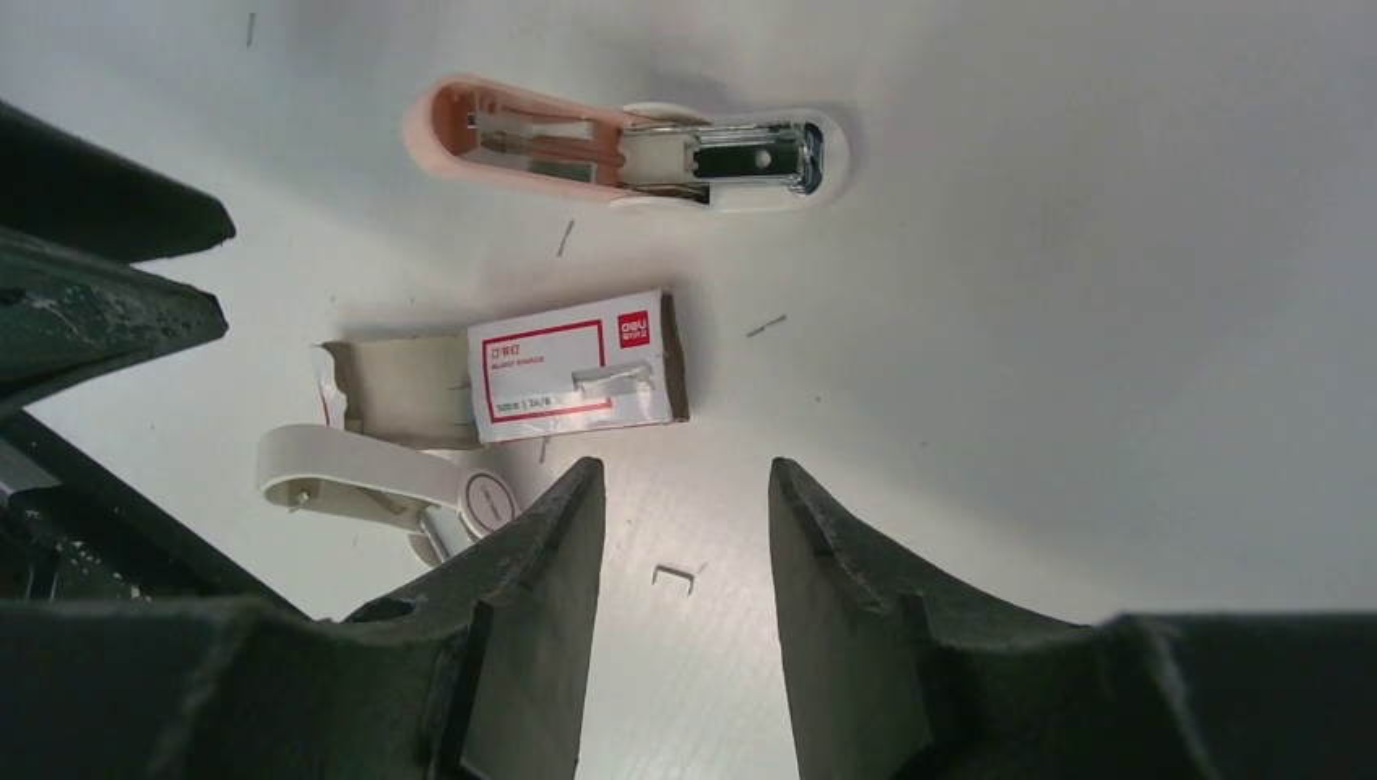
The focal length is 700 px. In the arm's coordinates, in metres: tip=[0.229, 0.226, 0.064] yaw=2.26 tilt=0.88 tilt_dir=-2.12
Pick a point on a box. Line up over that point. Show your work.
Box: at (575, 369)
Going straight down, the gripper lands at: (760, 434)
Offset right in the picture ≈ -0.052 m
Offset up in the picture ≈ 0.018 m
Picture right, in the arm's axes = (cos(yaw), sin(yaw)) = (cos(2.26), sin(2.26)) = (-0.636, 0.772)
Picture up, in the arm's axes = (-sin(yaw), cos(yaw)) = (-0.772, -0.636)
Move = offset right × picture right + offset up × picture up = -0.052 × (-0.636, 0.772) + 0.018 × (-0.772, -0.636) = (0.019, -0.052) m
New position = tip + move = (0.229, 0.226) + (0.019, -0.052) = (0.248, 0.174) m
Length of the move = √(0.019² + (-0.052)²) = 0.055 m
Lined up before the move (within 0.02 m)? 0.055 ≥ 0.02, so no
